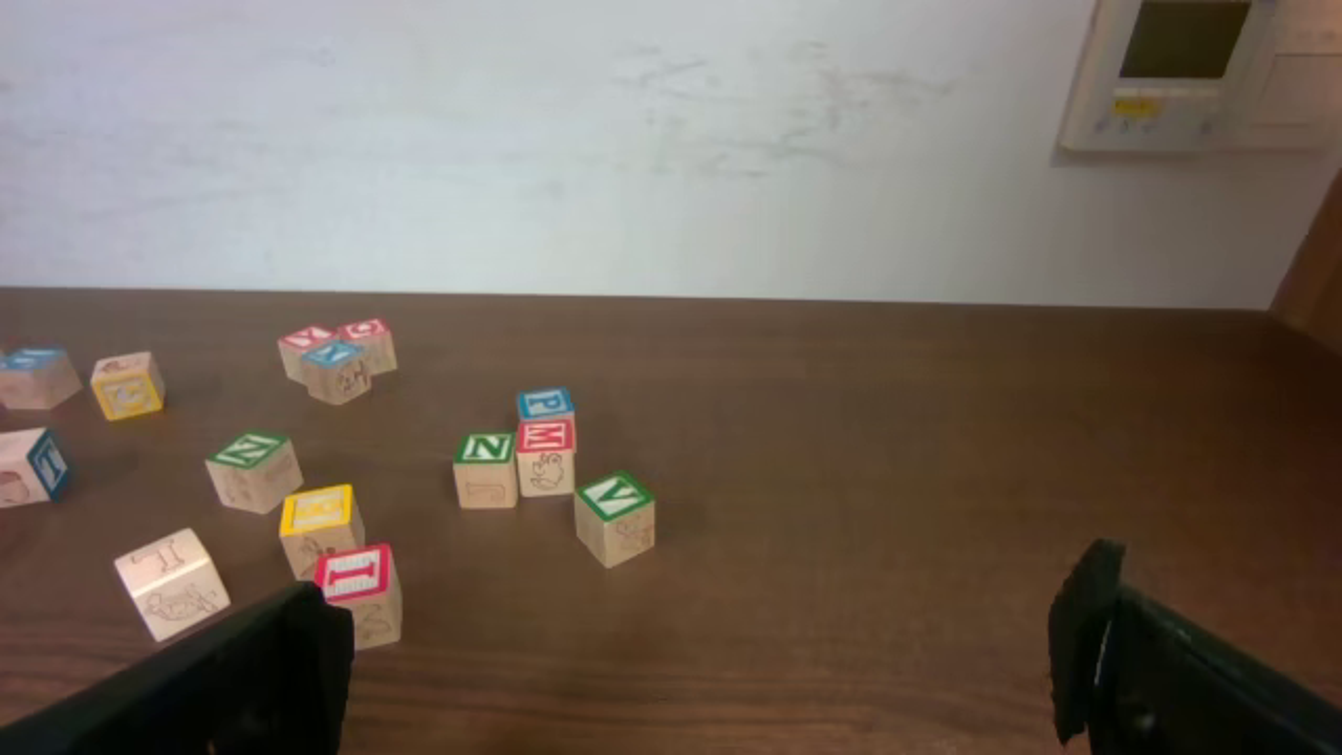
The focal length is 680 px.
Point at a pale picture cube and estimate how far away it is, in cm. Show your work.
Position in the image: (254, 470)
Edges: (241, 437), (272, 510)
Span in the image = √((272 − 241)² + (510 − 437)²) = 79 px
Real span ≈ 4.3 cm
Depth = focal length × real span ÷ span in the image = 680 × 4.3 ÷ 79 = 37.0 cm
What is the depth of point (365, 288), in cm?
62.7
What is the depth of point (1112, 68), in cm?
54.0
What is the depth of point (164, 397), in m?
0.46
